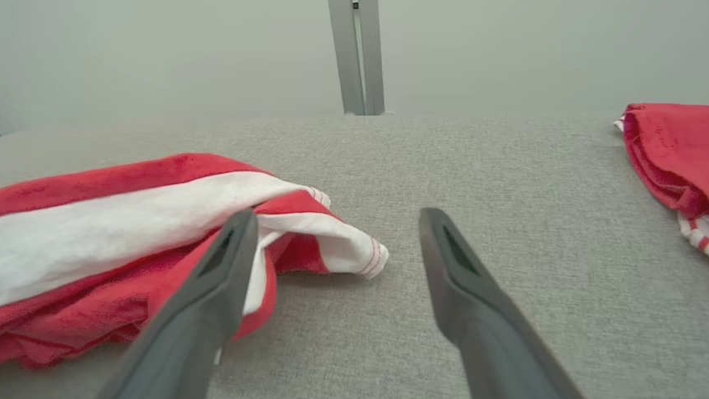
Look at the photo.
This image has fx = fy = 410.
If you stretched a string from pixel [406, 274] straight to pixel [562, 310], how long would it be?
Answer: Close to 7.5 centimetres.
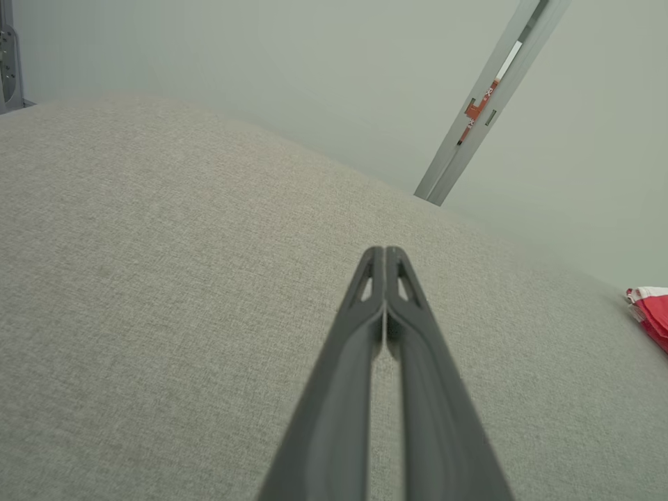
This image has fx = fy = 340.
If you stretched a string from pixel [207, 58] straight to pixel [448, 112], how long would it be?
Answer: Close to 53.1 centimetres.
